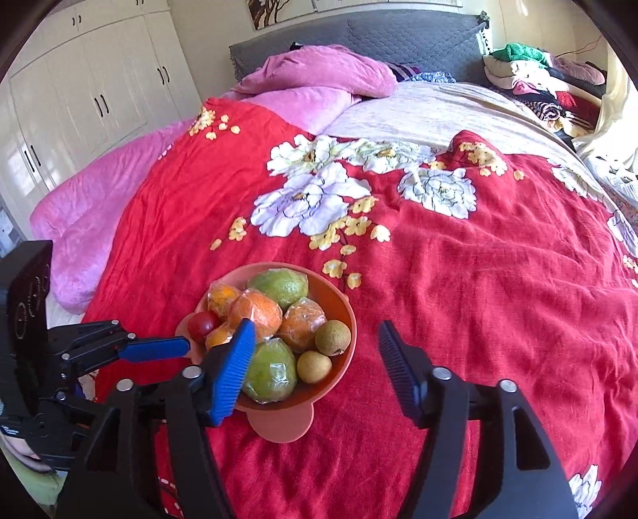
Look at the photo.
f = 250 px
**Guess how far the spot at (339, 371) is from the lens.
A) 15.2 centimetres
B) 22.9 centimetres
C) 10.1 centimetres**
A)

**Which is closer to the camera if you compare the spot at (190, 178) and the spot at (248, 333)?
A) the spot at (248, 333)
B) the spot at (190, 178)**
A)

**Work out how far the spot at (296, 191) is from the camera's viewpoint.
A) 33.4 centimetres
B) 14.6 centimetres
C) 22.0 centimetres**
A)

**Tell me the distance from the viewpoint to the spot at (411, 117).
A) 263.6 centimetres
B) 122.1 centimetres
C) 56.5 centimetres**
C)

**Need depth of the spot at (163, 316) from the camera.
A) 40.3 centimetres
B) 24.0 centimetres
C) 67.7 centimetres**
B)

**Tell me if the spot at (361, 121) is nearer to the camera than 24 centimetres.
A) No
B) Yes**
A)

